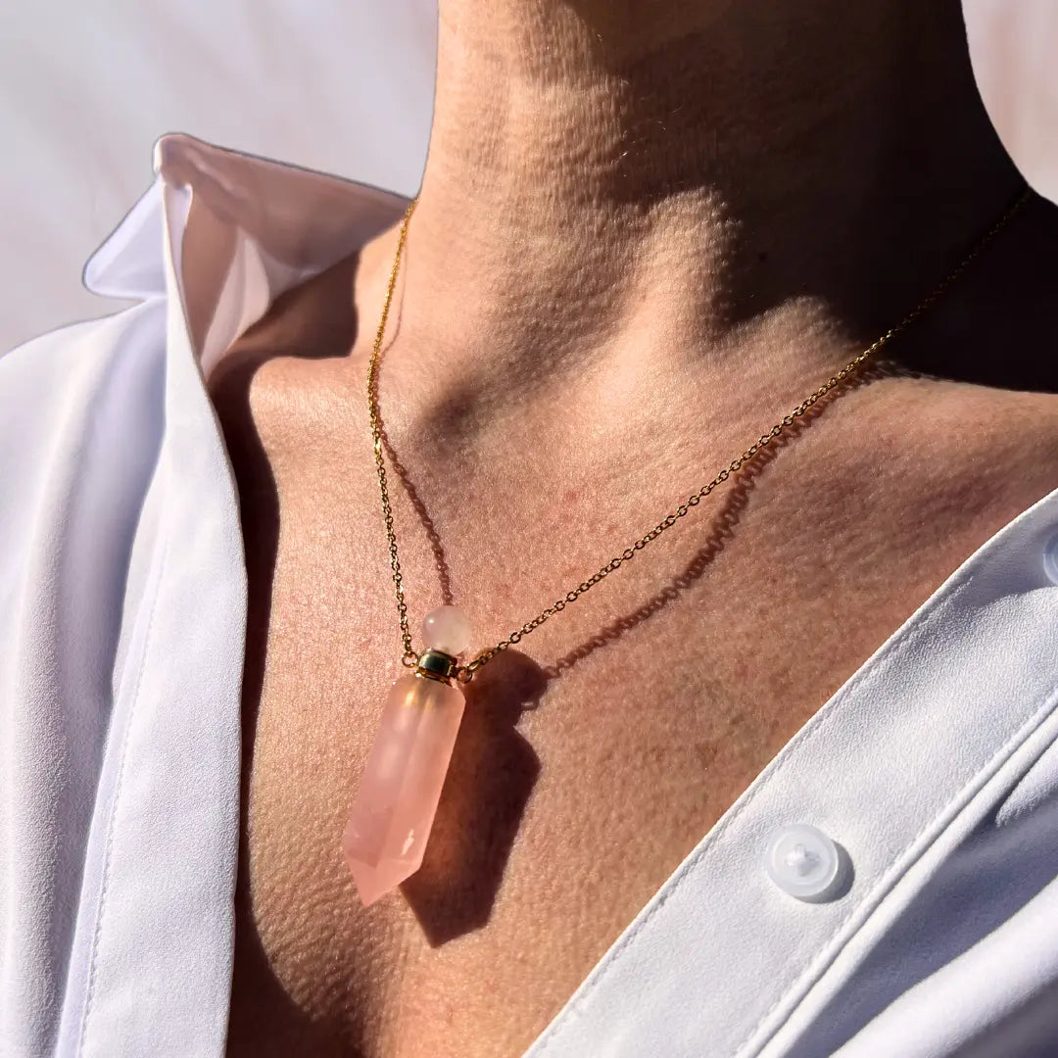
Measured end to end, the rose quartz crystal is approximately 3.5 cm.
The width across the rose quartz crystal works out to 1.1 cm.
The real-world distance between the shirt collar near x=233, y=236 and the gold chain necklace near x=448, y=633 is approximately 13.2 cm.
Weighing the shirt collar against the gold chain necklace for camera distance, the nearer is the gold chain necklace.
